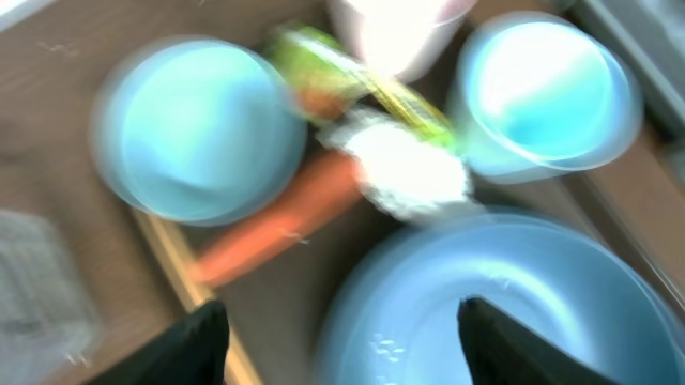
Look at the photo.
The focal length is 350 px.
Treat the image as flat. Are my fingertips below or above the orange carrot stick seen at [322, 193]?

below

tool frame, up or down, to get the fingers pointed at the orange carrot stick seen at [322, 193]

down

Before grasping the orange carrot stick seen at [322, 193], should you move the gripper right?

no

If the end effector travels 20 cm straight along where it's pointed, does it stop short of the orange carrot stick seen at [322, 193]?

no

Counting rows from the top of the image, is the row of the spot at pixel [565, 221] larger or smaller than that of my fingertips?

smaller

